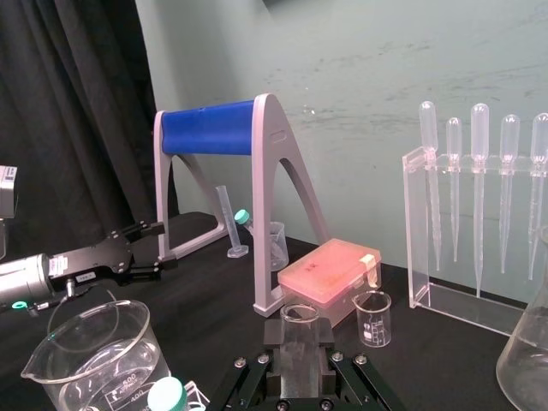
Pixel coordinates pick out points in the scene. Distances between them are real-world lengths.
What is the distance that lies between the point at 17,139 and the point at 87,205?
0.281 meters

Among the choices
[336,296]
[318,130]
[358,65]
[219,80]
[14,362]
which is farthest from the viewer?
[219,80]

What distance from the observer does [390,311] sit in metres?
0.415

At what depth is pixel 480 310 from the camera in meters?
0.379

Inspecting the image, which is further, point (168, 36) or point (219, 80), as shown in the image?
point (168, 36)

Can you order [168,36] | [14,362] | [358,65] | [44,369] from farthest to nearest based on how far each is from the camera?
[168,36], [358,65], [14,362], [44,369]

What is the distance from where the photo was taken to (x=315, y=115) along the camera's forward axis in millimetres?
840

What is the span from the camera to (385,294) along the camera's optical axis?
369 mm

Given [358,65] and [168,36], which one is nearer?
[358,65]

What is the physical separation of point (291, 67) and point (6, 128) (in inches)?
34.41

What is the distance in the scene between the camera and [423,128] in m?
0.340

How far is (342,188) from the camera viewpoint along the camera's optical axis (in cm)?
87.2

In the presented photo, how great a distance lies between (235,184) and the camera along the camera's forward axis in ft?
4.082

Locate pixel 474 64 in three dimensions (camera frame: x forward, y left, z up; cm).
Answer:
(55.7, -32.9, 24.4)

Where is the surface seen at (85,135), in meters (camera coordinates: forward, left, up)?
(0.979, 0.562, 0.220)

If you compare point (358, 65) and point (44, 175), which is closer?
point (358, 65)

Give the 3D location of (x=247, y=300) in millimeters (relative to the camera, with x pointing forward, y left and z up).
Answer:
(491, 43, -130)

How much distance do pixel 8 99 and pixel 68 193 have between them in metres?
0.315

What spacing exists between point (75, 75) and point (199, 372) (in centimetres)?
90.1

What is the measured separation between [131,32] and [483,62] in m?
1.018

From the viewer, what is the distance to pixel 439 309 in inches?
15.59

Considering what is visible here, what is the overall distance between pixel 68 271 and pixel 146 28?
116.0cm

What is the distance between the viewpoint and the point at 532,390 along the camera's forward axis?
283 millimetres
